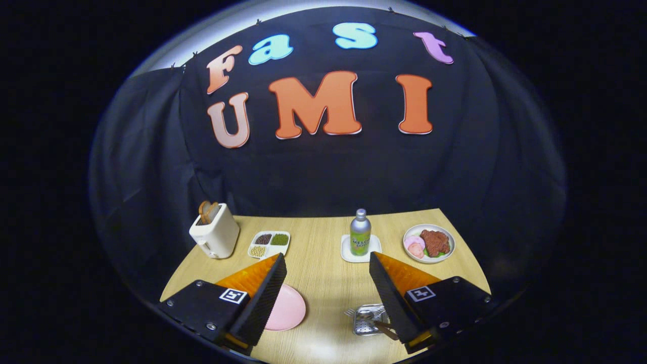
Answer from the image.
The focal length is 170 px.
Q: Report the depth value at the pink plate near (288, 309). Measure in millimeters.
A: 301 millimetres
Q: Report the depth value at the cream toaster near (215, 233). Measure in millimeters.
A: 429 millimetres
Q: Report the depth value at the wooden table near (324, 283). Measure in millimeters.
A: 389 millimetres
